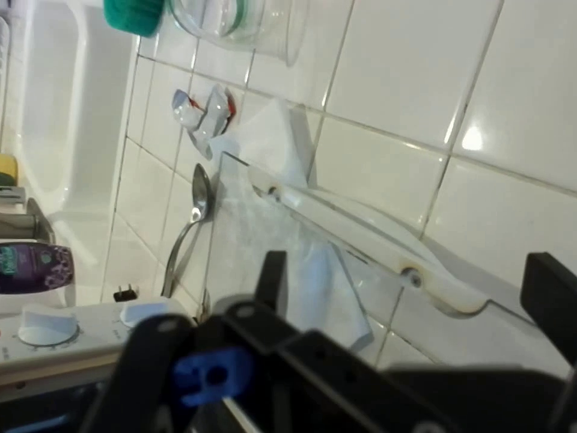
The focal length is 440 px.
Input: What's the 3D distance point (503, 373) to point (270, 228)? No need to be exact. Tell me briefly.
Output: Looks like 25 centimeters.
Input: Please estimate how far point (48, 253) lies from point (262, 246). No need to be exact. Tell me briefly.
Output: Approximately 63 centimeters.
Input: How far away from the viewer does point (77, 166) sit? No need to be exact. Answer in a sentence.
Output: The camera is 100 centimeters from point (77, 166).
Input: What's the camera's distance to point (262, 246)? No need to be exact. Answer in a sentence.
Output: That's 34 centimeters.
